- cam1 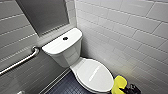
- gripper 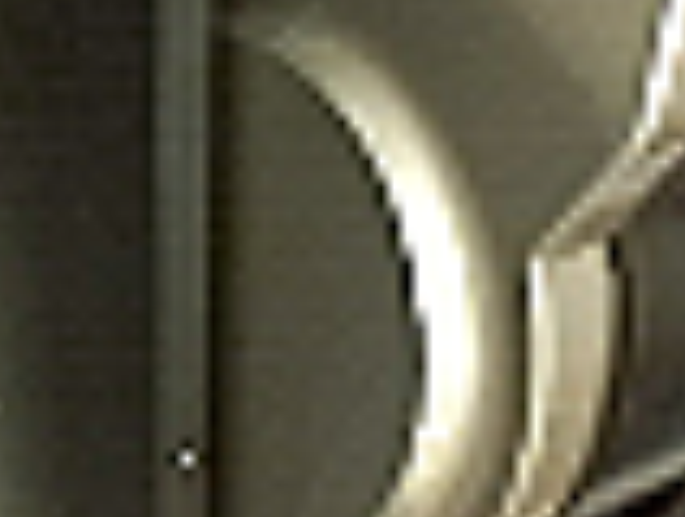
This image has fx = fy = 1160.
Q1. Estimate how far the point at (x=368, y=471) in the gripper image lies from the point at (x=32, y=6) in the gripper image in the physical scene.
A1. The 3D distance between the point at (x=32, y=6) in the gripper image and the point at (x=368, y=471) in the gripper image comes to 9.6 cm.

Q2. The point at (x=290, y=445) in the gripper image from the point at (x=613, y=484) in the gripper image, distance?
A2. The vector from the point at (x=290, y=445) in the gripper image to the point at (x=613, y=484) in the gripper image has a length of 5.4 cm.

